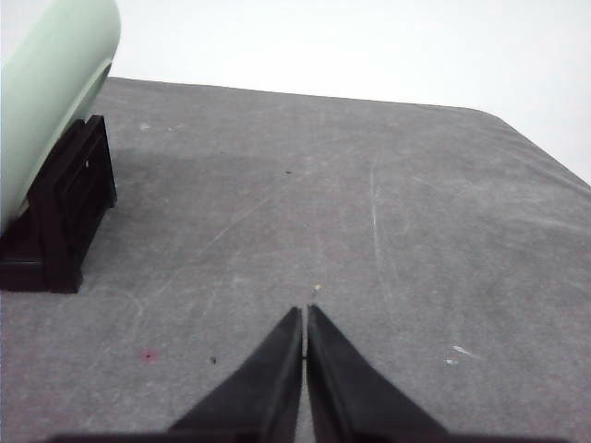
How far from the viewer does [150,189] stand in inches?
15.53

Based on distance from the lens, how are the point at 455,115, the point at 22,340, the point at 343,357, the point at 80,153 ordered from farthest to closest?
1. the point at 455,115
2. the point at 80,153
3. the point at 22,340
4. the point at 343,357

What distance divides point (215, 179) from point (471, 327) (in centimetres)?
27.1

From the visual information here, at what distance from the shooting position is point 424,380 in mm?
249

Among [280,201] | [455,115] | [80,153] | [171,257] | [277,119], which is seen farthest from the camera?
[455,115]

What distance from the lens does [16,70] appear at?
186mm

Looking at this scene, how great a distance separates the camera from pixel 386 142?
0.568 metres

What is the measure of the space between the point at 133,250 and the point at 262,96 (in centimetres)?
42.3

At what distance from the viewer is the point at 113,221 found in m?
0.347

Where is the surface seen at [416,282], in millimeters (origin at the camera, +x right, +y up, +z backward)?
(88, -49, -325)

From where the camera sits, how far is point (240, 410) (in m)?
0.071

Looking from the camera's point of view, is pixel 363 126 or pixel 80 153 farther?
pixel 363 126

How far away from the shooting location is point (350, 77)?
2.240 ft

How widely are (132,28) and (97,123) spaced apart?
395 millimetres

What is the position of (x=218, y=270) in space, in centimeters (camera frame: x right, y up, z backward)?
(-6.3, -3.8, -31.1)

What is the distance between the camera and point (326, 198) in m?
0.418

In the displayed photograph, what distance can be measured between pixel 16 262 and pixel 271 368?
0.802 feet

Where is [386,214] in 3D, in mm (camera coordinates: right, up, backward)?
(81, 6, -407)

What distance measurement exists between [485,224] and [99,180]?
349mm

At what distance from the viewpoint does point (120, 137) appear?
480 millimetres

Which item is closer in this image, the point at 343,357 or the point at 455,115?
the point at 343,357

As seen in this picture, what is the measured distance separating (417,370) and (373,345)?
0.030 meters

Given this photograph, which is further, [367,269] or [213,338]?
[367,269]
